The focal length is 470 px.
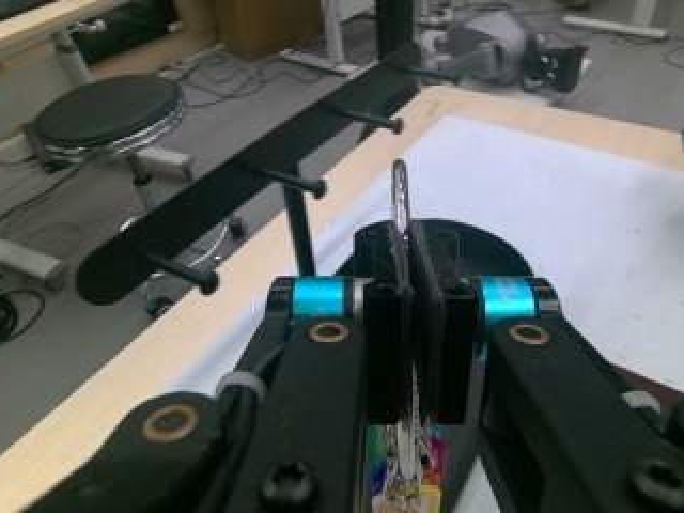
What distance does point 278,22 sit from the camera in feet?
7.745

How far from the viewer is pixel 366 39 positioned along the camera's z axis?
8.051ft

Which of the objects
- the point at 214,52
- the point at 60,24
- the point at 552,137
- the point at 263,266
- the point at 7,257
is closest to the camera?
the point at 263,266

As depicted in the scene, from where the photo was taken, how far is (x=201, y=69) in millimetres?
2400

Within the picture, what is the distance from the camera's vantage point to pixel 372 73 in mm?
272

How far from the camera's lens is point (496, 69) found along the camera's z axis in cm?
179.7

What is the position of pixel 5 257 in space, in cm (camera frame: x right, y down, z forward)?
(-97.2, 0.3, 137.4)

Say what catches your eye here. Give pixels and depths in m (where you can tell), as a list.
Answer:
- ring (400, 193)
- black peg rack (261, 187): 0.226 m

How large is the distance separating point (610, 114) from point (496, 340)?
2022 mm

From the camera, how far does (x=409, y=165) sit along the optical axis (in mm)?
529

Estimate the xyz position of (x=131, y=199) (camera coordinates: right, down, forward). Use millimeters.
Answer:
(-728, -197, 1637)

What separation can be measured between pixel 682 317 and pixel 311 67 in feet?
7.263

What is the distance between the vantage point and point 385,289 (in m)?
0.086

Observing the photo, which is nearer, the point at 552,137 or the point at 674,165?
the point at 674,165

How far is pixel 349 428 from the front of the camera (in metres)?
0.054

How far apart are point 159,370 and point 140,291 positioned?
1.017 metres

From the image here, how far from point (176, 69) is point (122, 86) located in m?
1.530

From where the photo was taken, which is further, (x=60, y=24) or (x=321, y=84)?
(x=321, y=84)
